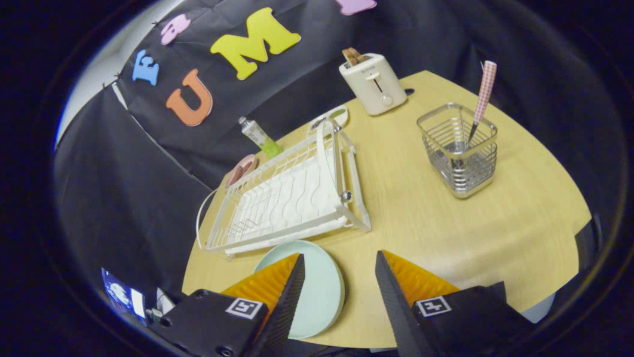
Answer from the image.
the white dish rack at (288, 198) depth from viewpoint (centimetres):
45
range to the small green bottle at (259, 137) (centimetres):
64
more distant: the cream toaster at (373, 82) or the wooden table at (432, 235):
cream toaster
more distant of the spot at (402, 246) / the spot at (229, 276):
spot at (229, 276)
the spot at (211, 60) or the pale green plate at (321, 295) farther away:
spot at (211, 60)
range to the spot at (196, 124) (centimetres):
85
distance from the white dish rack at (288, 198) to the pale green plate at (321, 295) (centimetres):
27
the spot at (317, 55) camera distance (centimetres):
62
